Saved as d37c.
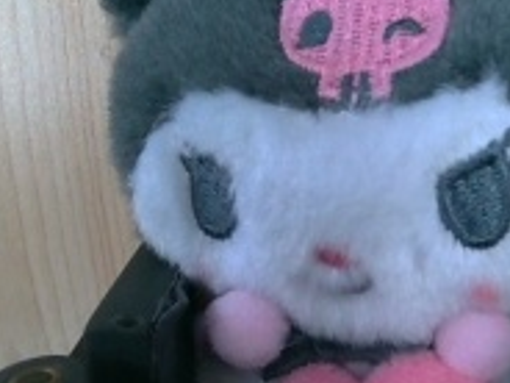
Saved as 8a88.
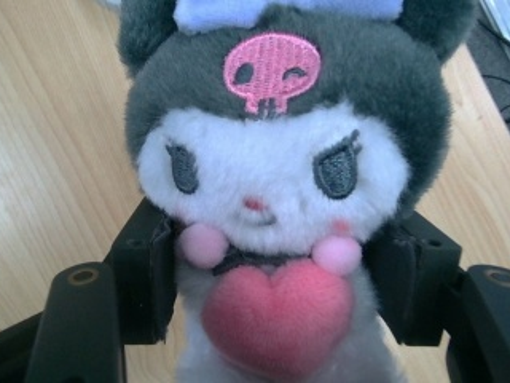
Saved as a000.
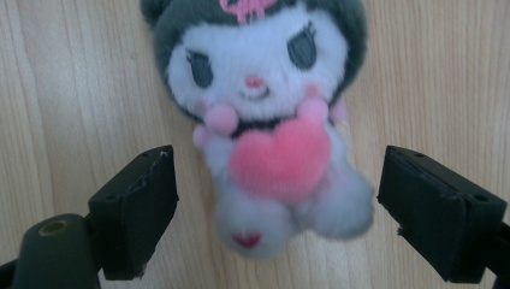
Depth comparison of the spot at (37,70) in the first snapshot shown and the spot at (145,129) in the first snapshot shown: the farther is the spot at (37,70) in the first snapshot shown.
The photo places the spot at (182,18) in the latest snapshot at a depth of 7.5 cm.
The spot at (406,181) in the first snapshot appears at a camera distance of 7.0 cm.
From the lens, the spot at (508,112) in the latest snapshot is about 13.3 cm away.
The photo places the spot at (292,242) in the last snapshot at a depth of 12.8 cm.
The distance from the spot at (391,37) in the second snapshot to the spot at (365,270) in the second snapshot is 5.4 cm.
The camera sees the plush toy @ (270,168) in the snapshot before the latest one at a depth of 7.2 cm.
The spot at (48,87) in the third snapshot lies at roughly 11.9 cm from the camera.
